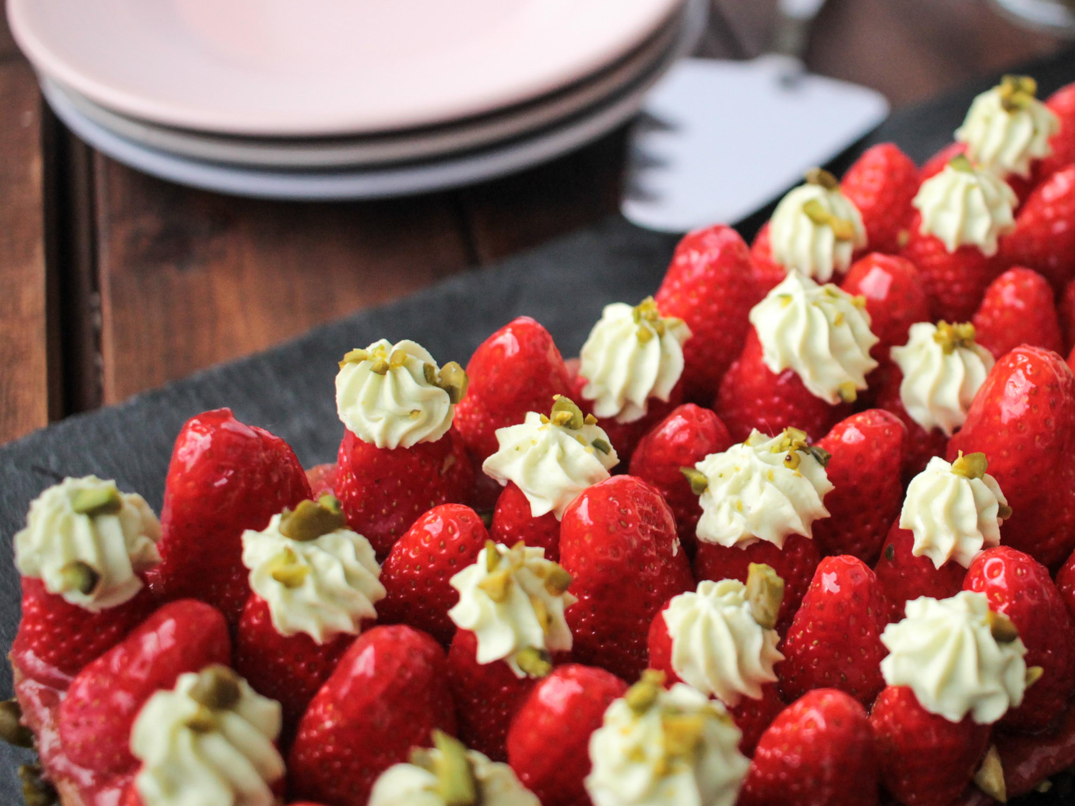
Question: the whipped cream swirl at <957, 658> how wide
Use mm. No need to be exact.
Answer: 23 mm

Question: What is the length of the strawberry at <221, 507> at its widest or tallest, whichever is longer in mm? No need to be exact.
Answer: 42 mm

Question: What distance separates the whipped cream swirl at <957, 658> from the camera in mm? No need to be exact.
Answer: 300 mm

